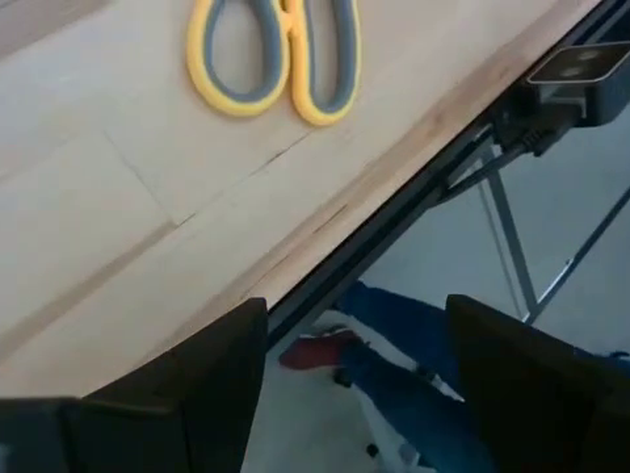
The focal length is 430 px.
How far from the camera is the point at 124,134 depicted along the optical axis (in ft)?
0.483

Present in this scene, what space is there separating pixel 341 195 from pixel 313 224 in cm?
2.1

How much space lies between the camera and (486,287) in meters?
1.741

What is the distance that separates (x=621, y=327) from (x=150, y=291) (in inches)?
125.85

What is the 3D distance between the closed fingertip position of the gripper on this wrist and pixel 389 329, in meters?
1.027

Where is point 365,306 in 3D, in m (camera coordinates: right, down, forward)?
(0.141, 0.197, 1.188)

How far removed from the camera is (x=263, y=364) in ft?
0.326

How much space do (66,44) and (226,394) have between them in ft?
0.407

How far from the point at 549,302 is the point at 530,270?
288 millimetres

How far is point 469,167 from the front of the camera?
25.3cm

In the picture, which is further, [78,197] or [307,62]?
[307,62]

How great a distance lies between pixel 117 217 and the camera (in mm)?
150

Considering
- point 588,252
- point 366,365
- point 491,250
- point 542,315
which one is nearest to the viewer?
point 366,365

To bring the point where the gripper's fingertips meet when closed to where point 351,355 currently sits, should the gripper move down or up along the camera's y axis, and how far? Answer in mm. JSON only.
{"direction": "down", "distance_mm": 313}

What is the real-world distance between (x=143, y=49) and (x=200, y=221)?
6.4cm

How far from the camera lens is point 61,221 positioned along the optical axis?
14.1cm

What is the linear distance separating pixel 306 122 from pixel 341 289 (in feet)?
0.271

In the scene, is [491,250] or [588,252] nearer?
[491,250]

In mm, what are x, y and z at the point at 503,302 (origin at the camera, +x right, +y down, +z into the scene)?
(816, 288, 1833)

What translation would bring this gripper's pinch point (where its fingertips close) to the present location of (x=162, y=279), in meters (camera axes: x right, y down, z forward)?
(-0.069, -0.004, 0.053)

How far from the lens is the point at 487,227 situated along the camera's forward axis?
5.498 ft

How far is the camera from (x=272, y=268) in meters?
0.189

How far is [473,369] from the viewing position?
0.296 feet

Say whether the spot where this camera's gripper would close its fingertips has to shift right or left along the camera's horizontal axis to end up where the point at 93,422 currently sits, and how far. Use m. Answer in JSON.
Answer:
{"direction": "left", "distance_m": 0.031}

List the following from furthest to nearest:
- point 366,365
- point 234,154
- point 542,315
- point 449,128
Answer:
point 542,315, point 366,365, point 449,128, point 234,154

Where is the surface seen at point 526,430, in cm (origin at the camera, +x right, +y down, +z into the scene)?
(3.6, 3.3, 7.2)

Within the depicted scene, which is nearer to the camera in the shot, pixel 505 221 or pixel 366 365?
pixel 366 365
